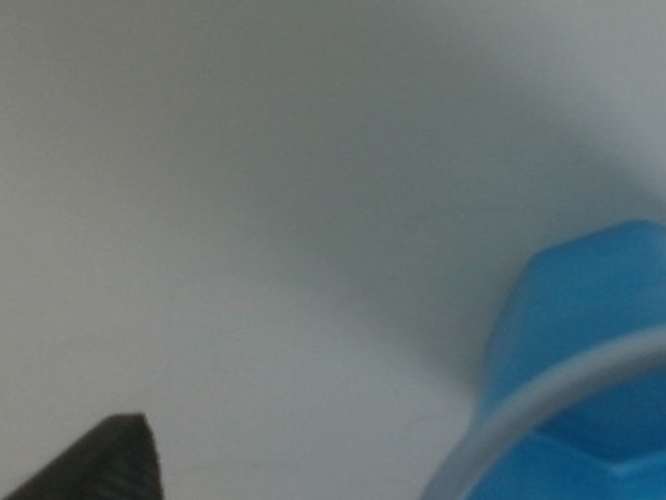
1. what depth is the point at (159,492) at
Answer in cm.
about 12 cm
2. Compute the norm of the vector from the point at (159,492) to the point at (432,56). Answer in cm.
about 8 cm
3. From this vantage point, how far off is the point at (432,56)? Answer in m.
about 0.16 m
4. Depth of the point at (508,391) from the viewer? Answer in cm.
about 17 cm
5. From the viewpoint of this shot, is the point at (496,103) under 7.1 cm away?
no
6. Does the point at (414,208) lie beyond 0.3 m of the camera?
no
